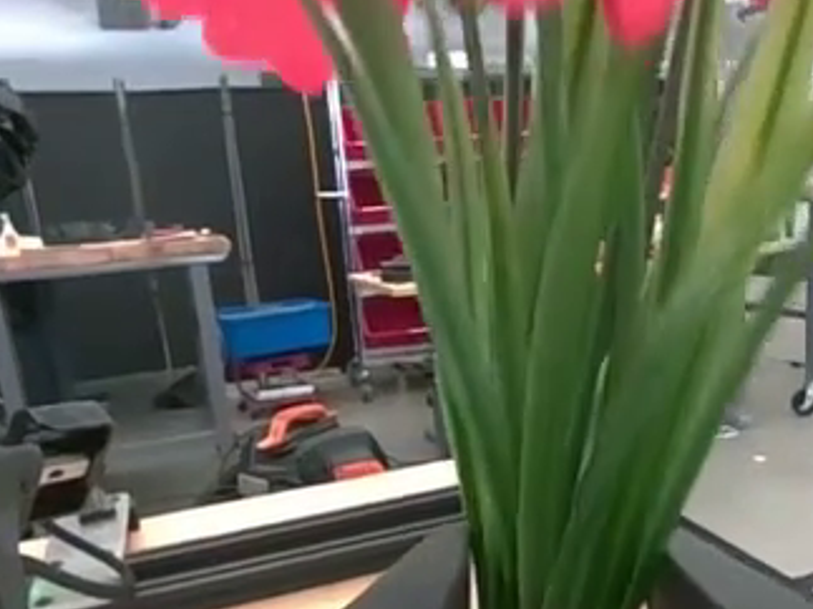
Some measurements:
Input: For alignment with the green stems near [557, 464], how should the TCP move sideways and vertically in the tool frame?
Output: left: 0.1 in, up: 0.7 in
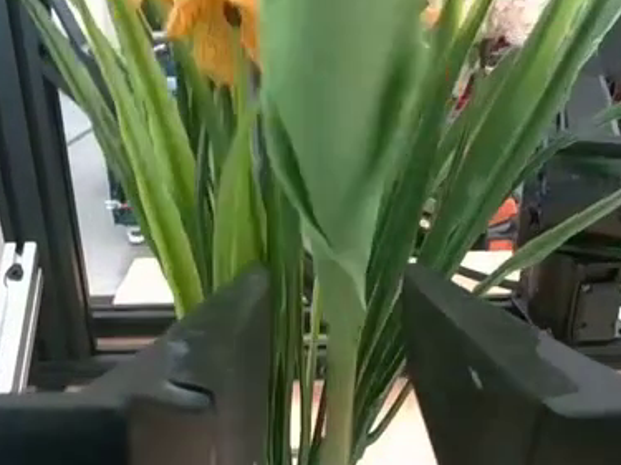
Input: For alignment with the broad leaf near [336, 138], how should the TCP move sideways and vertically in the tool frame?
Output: left: 0.1 in, up: 1.3 in
